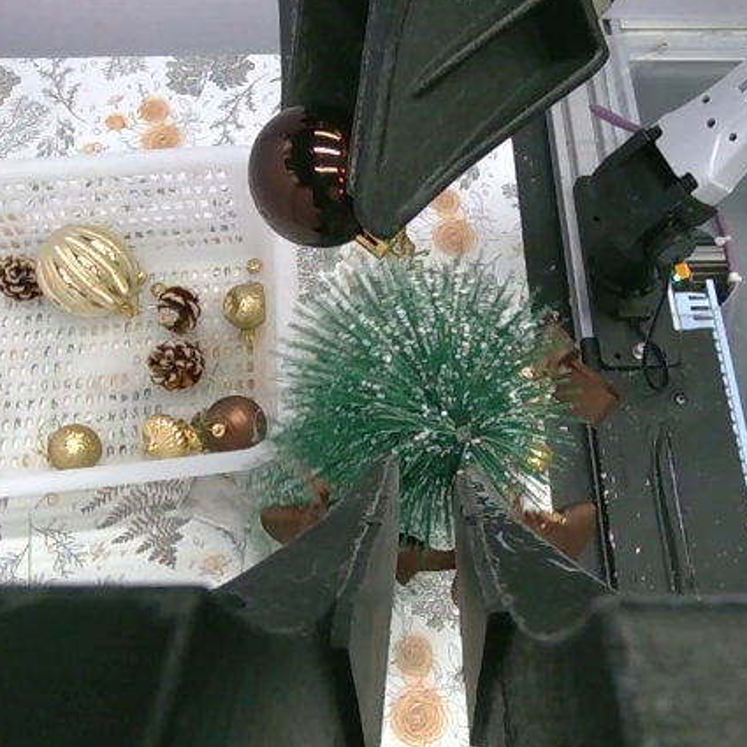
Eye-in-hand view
measured depth of the basket = 57.9 centimetres
grip width for the dark glossy ball seen at (299, 155) = 2.6 centimetres
more remote of the scaly pine cone seen at (174, 359) and the dark glossy ball seen at (299, 155) = The scaly pine cone
grip width for the scaly pine cone seen at (174, 359) = 4.1 centimetres
